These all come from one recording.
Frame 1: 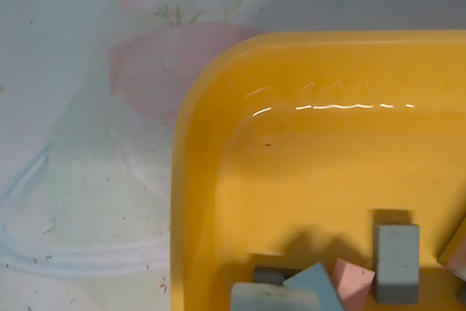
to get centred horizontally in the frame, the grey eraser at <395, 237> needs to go left.
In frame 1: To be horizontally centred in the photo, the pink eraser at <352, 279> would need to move left.
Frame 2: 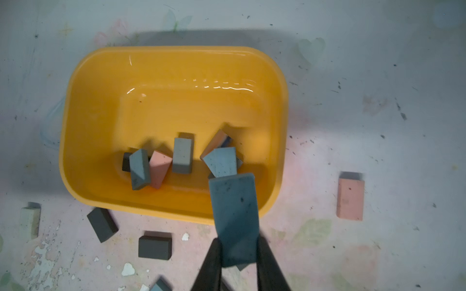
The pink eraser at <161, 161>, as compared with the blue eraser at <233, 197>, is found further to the left in the image.
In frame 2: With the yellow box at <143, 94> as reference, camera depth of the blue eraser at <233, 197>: closer.
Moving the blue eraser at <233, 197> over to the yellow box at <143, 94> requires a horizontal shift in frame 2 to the left.
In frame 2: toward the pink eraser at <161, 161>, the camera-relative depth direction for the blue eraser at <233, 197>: farther
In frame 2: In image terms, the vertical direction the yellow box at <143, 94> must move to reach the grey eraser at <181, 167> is down.
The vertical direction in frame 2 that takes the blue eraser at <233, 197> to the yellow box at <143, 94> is up.
